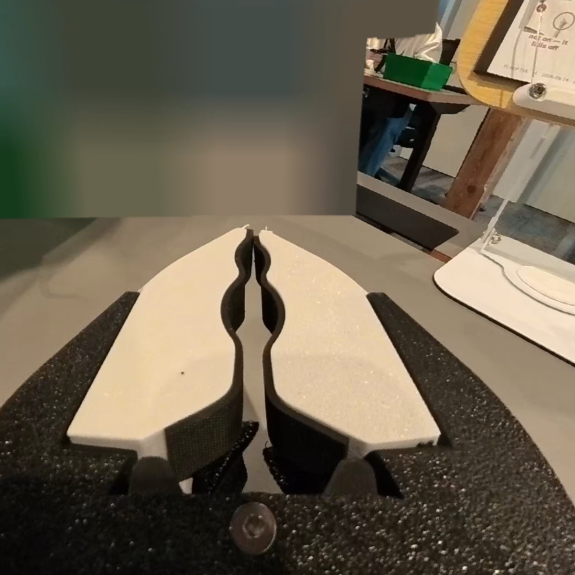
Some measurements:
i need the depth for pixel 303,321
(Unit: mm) Around 87 mm.
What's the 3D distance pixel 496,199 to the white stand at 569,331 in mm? Around 3441 mm.
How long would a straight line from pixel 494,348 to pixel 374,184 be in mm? Around 347 mm.
